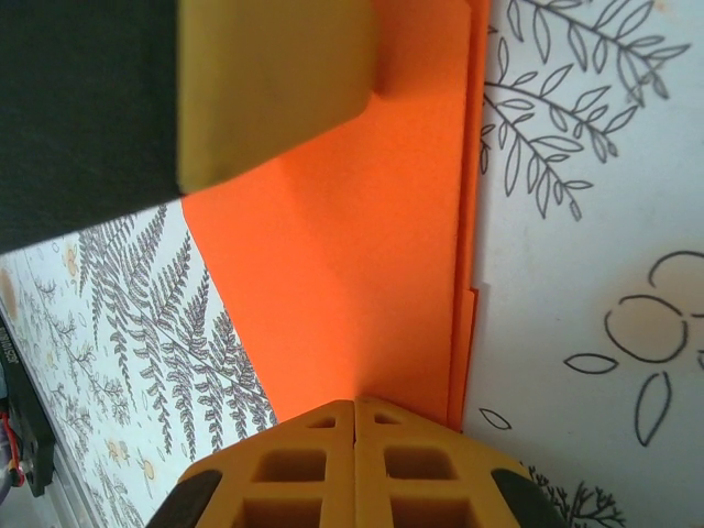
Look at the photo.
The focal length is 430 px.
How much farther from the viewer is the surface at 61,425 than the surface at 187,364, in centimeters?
13 centimeters
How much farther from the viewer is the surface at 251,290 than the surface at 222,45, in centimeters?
7 centimeters
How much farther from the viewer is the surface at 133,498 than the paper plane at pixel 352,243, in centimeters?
12 centimeters
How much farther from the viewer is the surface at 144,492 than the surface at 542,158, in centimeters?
13 centimeters
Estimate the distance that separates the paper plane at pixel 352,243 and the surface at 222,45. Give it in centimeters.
5 centimeters
